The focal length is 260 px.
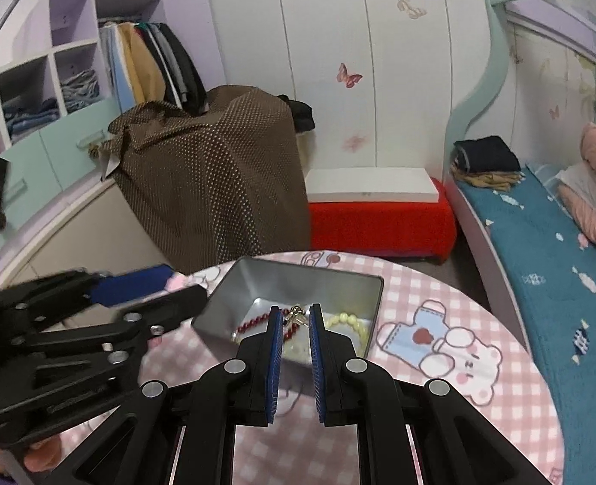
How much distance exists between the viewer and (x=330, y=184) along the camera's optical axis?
4.097ft

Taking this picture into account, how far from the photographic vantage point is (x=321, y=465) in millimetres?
152

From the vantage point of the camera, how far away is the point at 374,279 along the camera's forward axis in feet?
0.715

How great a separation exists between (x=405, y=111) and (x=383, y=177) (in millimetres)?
370

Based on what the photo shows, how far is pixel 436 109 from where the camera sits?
109.1 cm

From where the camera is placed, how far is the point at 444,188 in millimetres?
1252

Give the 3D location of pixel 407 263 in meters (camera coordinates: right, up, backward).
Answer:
(0.566, -0.107, -1.286)

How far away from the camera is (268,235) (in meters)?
0.844

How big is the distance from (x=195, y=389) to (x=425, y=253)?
1319 mm

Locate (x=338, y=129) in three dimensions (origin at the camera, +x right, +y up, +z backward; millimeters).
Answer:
(213, 590, -1290)

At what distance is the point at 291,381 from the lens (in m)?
0.191

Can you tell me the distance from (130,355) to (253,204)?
693mm

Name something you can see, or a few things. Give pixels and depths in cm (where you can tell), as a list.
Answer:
- bed (556, 276)
- tin (230, 297): 25.5 cm
- red bead bracelet (251, 324)
- pink checked cloth (516, 414)
- pale green bead bracelet (350, 323)
- brown dotted bag (213, 181): 68.2 cm

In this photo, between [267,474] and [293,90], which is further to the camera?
[293,90]

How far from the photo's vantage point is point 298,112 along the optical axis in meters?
1.102

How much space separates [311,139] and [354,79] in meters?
0.407

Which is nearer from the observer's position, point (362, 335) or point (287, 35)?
point (362, 335)

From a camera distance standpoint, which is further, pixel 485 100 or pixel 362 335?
pixel 485 100
